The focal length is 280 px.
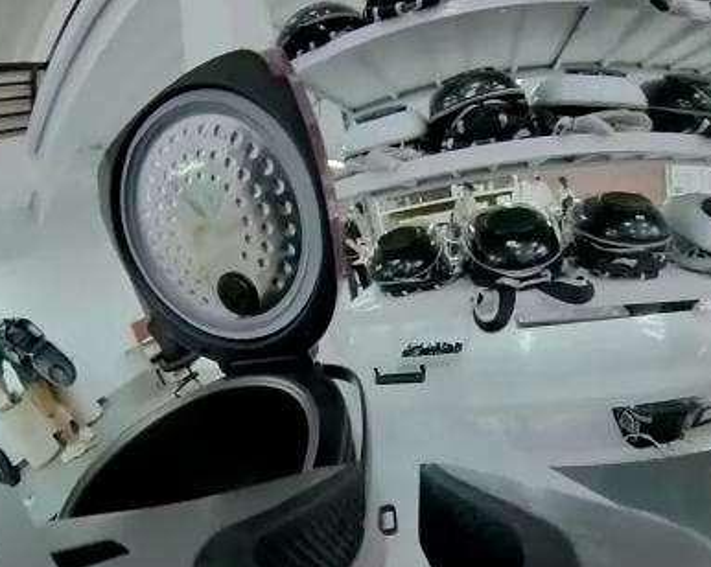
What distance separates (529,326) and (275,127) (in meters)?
1.499

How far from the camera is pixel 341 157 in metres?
0.916

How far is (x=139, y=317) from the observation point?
11.885ft

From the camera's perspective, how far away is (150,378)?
3555 millimetres

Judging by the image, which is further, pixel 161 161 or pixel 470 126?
pixel 470 126

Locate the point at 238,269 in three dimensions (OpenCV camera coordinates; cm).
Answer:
(-11.4, -1.5, 26.9)

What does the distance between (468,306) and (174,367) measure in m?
3.727

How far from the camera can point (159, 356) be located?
3.357m

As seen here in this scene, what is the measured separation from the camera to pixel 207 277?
0.284 meters

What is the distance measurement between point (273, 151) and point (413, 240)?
896mm

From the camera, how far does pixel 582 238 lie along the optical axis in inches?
30.30

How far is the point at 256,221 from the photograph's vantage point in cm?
24.6

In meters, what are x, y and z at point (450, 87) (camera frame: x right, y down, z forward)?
(0.256, -0.583, 0.721)

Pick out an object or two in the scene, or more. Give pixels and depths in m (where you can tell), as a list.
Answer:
- lid (210, 219): 0.257 m
- pot (192, 455)

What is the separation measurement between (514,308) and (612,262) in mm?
369

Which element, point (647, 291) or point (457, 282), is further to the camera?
point (457, 282)

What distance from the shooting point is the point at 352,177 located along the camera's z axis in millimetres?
838
